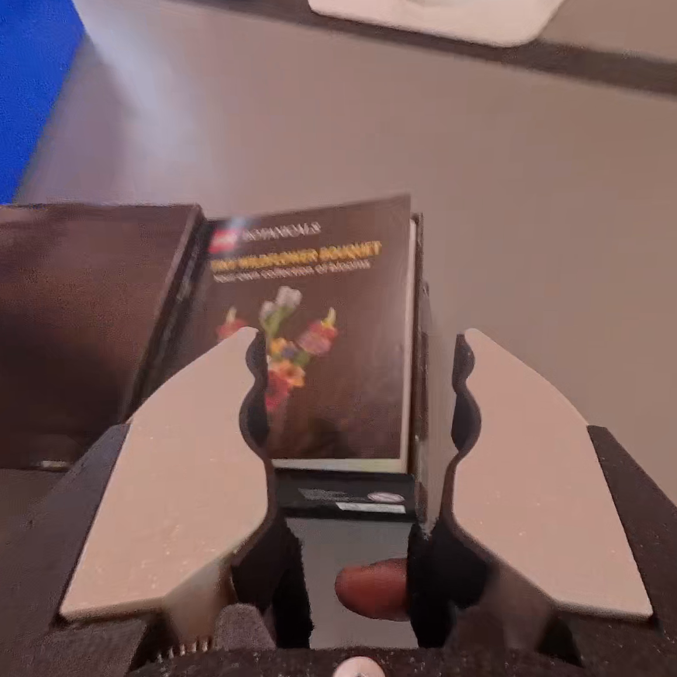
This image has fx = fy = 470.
**depth check: the spot at pixel column 432, row 516 beyond the spot at pixel column 86, row 113? Yes or no?**
No

**From the camera's point of view, is the spot at pixel column 629, row 520 more than 34 millimeters away? Yes or no?**
Yes

**Where along the depth axis is the spot at pixel column 29, row 325, counting from the camera?**
~205 millimeters

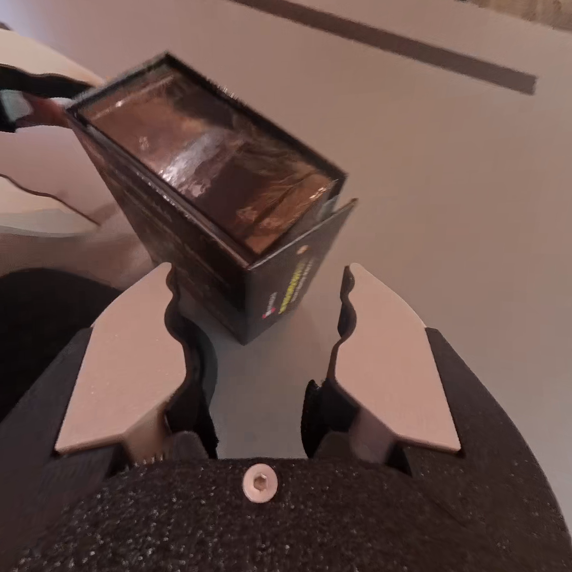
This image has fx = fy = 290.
**depth check: the spot at pixel column 516, row 21 beyond the spot at pixel column 410, row 350? Yes or no?**
Yes

**From the camera's point of view, is the spot at pixel column 92, row 103 more than 200 millimeters away? Yes or no?**
No

**Where along the depth axis is the spot at pixel column 388, row 106, counting from the camera?**
~352 millimeters

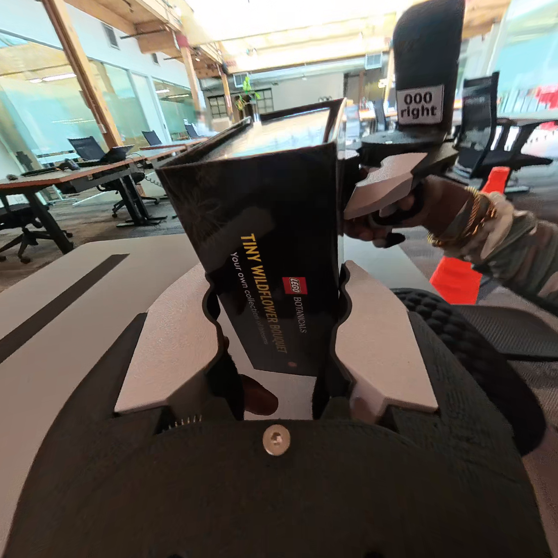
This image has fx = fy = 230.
**depth check: the spot at pixel column 462, row 98 beyond the spot at pixel column 14, row 123? Yes or no?**
No

**From the camera's point of view, is the spot at pixel column 546, row 202 more than 1000 millimeters away? Yes or no?**
Yes

**Where along the depth axis is the spot at pixel column 412, row 315, counting from the camera?**
~87 millimeters

